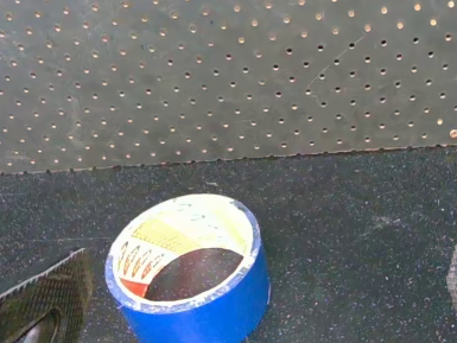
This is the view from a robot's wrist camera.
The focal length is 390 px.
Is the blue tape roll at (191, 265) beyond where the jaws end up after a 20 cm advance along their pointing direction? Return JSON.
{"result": false}
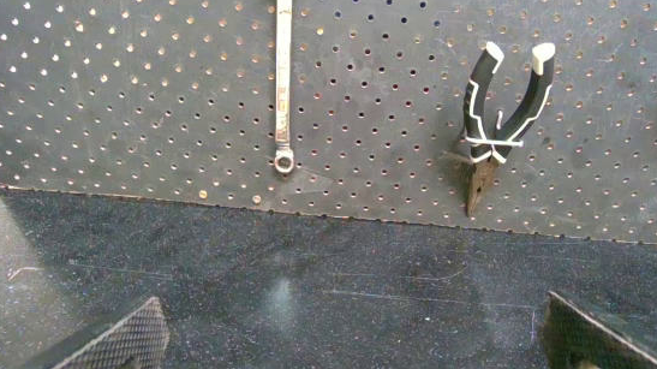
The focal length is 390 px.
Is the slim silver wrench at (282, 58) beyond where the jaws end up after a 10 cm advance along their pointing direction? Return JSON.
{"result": true}
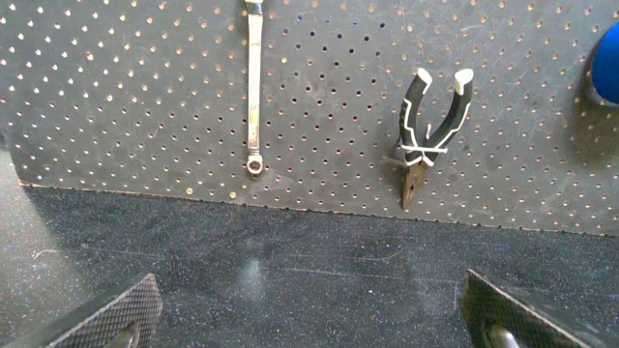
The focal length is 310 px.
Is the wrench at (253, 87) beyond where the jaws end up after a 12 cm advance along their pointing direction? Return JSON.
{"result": true}
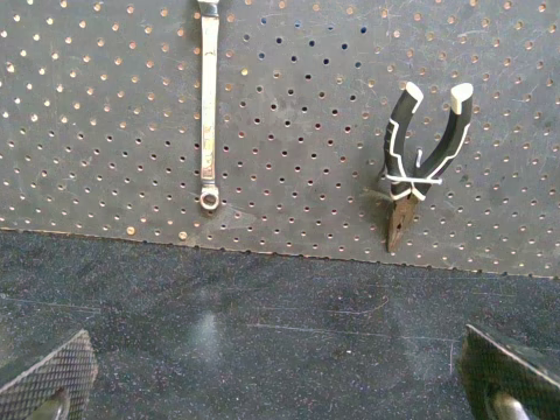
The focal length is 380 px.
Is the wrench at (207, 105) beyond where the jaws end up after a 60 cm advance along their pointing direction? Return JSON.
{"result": false}
